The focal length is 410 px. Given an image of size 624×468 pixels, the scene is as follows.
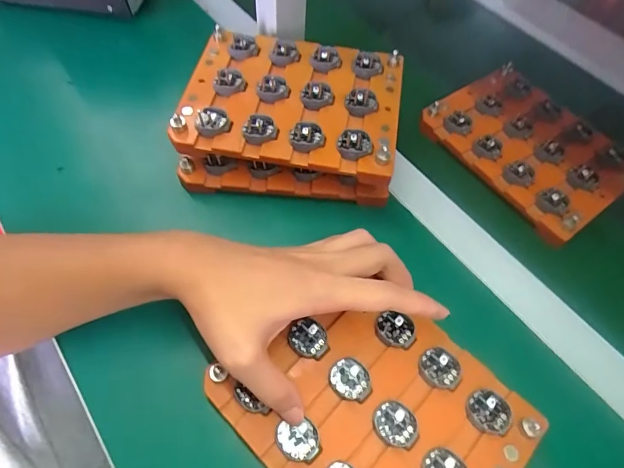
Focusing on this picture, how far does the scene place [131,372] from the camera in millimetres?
335

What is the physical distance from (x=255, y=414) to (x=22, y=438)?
0.721 ft

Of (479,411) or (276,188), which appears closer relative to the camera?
(479,411)

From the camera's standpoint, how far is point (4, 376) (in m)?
0.354

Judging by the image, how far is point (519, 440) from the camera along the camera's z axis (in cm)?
26.5

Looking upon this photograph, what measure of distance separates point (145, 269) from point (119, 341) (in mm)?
107

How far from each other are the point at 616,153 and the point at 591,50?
2.358 feet

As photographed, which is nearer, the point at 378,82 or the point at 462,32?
the point at 378,82

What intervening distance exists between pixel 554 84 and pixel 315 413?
3.146 feet

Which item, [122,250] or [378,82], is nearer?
[122,250]

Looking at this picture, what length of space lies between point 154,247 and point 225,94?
167 millimetres

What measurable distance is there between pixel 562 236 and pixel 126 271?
1.165 feet

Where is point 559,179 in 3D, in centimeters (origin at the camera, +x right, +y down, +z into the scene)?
(24.0, -5.3, 40.0)

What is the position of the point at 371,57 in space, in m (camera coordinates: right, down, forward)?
(0.054, -0.160, 0.374)

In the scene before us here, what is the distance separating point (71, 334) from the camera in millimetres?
318

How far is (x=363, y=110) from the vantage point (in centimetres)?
35.5

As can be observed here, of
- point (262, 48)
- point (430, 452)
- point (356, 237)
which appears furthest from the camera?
point (262, 48)

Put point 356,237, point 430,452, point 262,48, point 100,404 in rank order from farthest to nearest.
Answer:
1. point 262,48
2. point 100,404
3. point 356,237
4. point 430,452

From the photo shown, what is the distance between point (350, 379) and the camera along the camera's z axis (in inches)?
10.92

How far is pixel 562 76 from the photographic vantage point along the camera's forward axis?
0.891 meters

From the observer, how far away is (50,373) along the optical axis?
35.6 cm

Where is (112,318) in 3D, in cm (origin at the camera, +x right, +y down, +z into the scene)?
(-15.4, 6.5, 31.7)

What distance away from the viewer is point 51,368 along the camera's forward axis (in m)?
0.357
